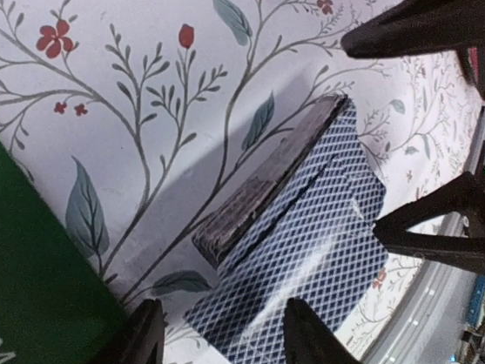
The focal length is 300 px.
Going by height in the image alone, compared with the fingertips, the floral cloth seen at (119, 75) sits higher.
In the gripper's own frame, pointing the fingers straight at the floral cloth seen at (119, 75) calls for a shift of 3.4 centimeters left and 7.4 centimeters up.
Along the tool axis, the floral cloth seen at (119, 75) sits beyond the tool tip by 3.1 centimeters.
